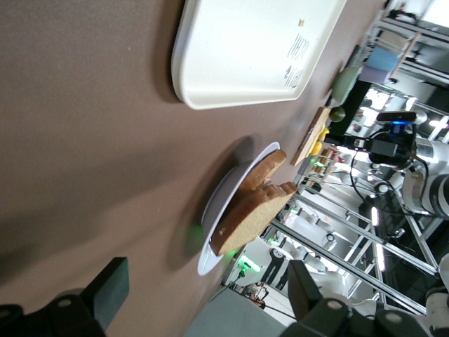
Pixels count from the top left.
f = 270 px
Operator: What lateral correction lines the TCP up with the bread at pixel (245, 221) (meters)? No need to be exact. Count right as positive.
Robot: 0.03
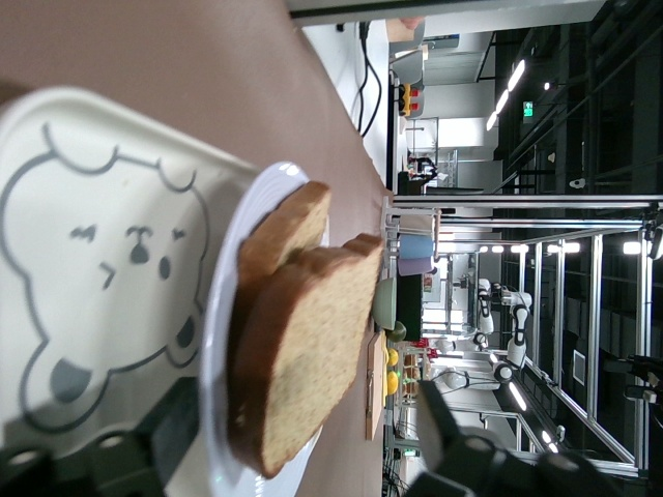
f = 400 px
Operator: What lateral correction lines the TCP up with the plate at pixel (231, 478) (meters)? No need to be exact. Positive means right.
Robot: -0.04
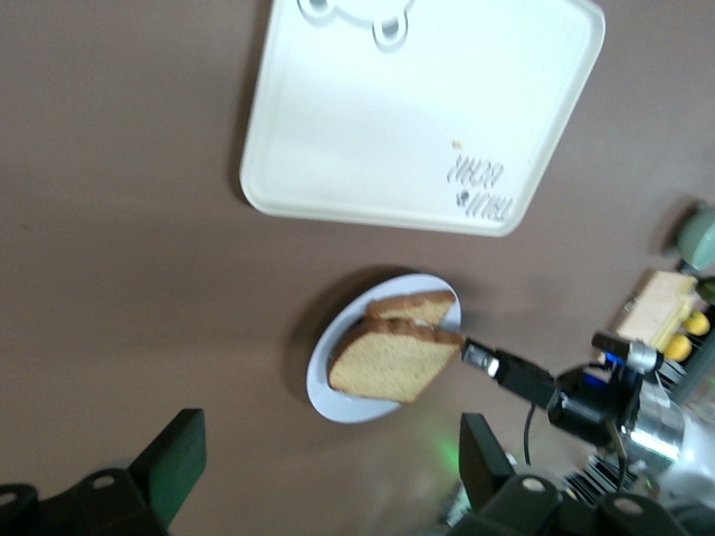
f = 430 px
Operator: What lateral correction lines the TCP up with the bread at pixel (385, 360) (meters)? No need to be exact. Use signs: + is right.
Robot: 0.04
